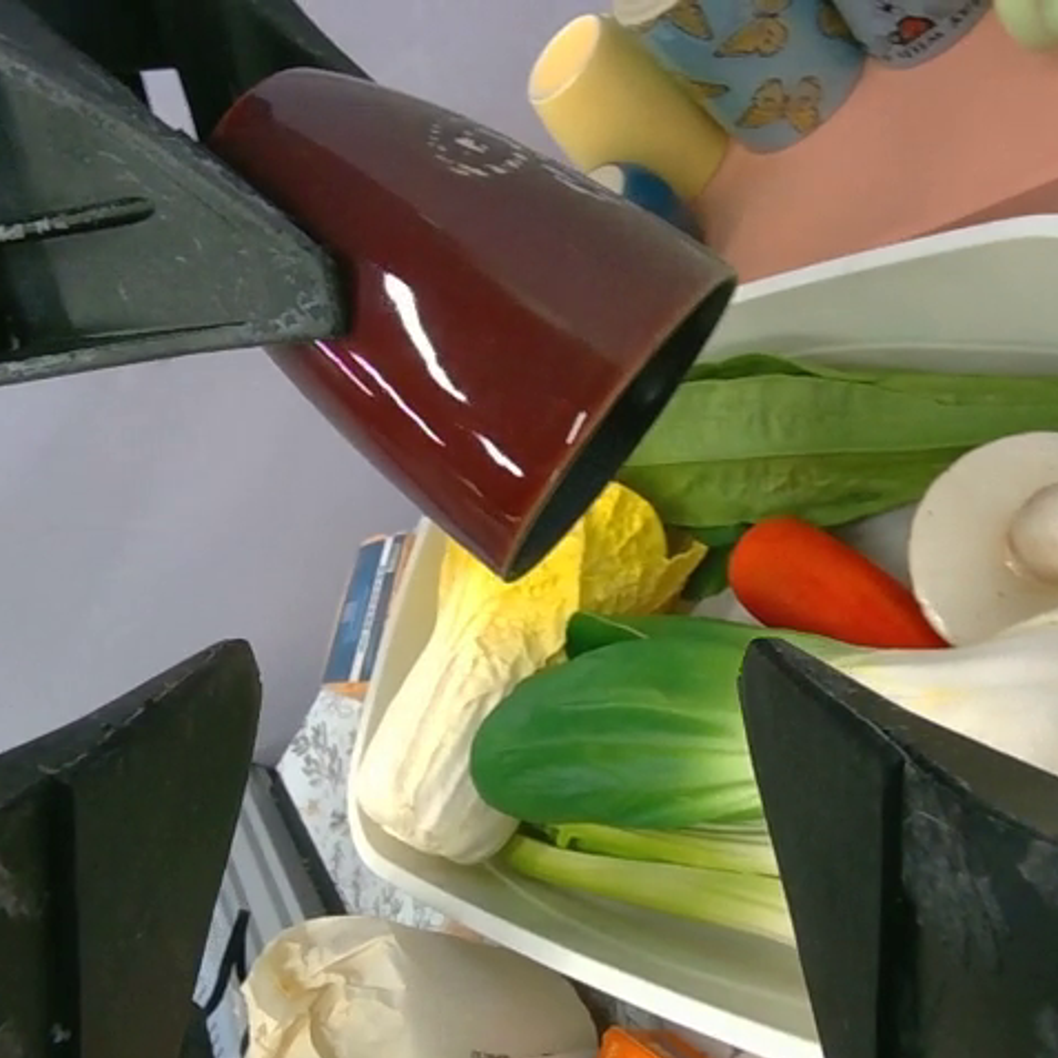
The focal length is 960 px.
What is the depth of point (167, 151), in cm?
14.5
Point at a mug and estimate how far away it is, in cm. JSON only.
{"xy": [475, 289], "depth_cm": 14.3}
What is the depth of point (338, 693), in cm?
63.2
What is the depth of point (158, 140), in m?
0.145
